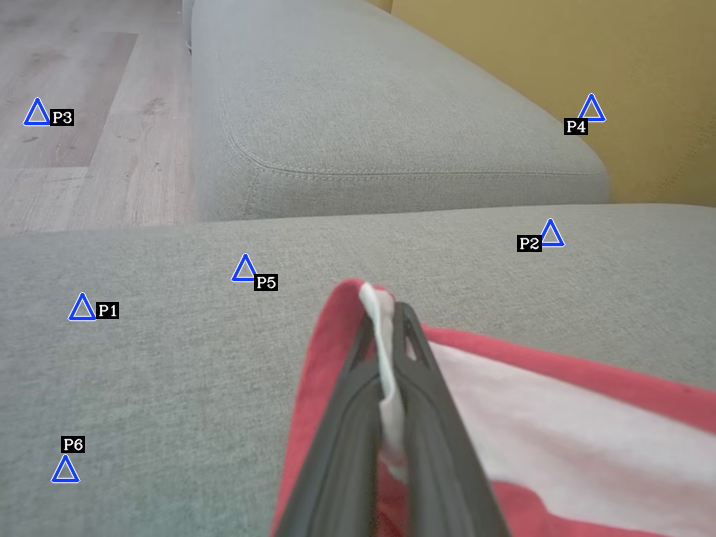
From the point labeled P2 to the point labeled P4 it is 49 centimeters.
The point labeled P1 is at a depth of 16 centimeters.
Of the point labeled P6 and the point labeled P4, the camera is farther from the point labeled P4.
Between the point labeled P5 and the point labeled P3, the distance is 128 centimeters.
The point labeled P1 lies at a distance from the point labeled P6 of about 7 centimeters.
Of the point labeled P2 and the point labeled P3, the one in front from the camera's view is the point labeled P2.
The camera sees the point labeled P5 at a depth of 19 centimeters.
